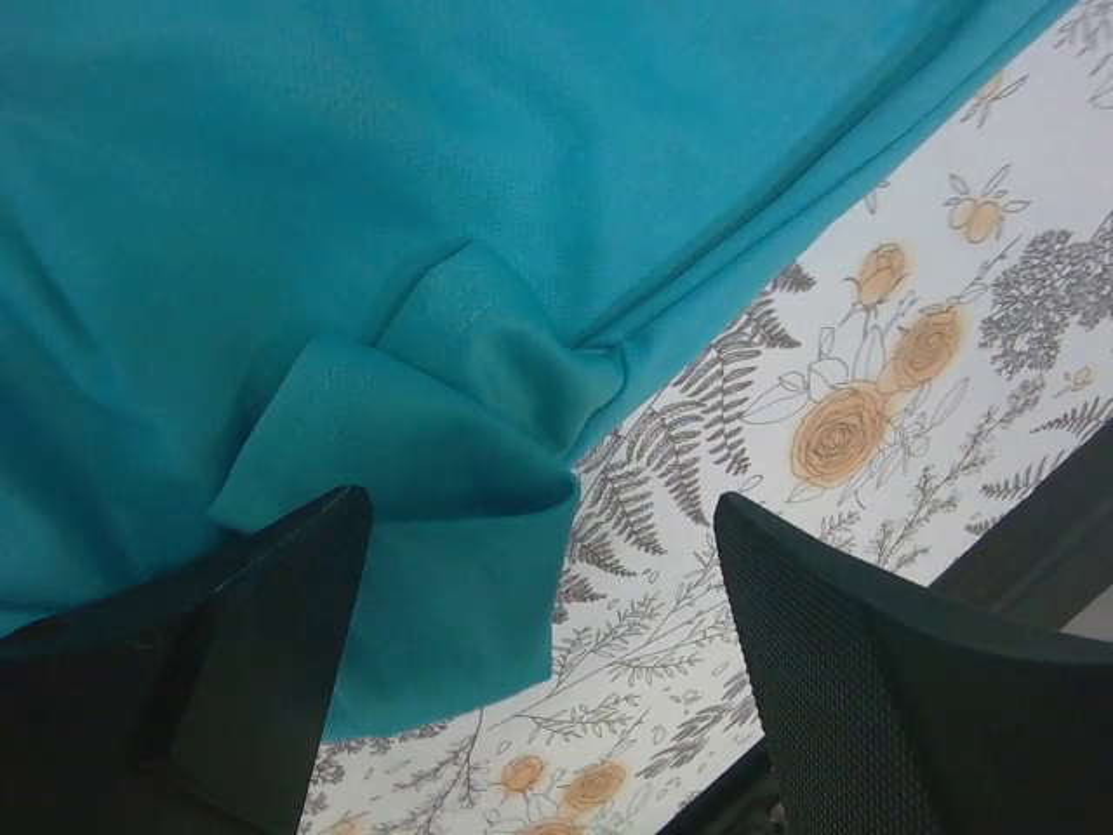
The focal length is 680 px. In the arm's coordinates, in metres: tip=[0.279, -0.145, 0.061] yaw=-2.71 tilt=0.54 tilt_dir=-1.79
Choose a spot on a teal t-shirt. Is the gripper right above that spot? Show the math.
Teal t-shirt: pixel (435, 418)
Spot straight below the gripper: (515, 472)
Gap right in the image ≈ -0.017 m
Gap up in the image ≈ 0.016 m
Image right, in the arm's axes = (cos(yaw), sin(yaw)) = (cos(-2.71), sin(-2.71)) = (-0.908, -0.418)
Image up, in the arm's axes = (-sin(yaw), cos(yaw)) = (0.418, -0.908)
Move = gap right × image right + gap up × image up = -0.017 × (-0.908, -0.418) + 0.016 × (0.418, -0.908) = (0.022, -0.007) m
Goal = tip + move = (0.279, -0.145) + (0.022, -0.007) = (0.301, -0.152) m
Distance to move = √(0.022² + (-0.007)²) = 0.023 m
Lined up (within 0.02 m)? 0.023 ≥ 0.02, so no
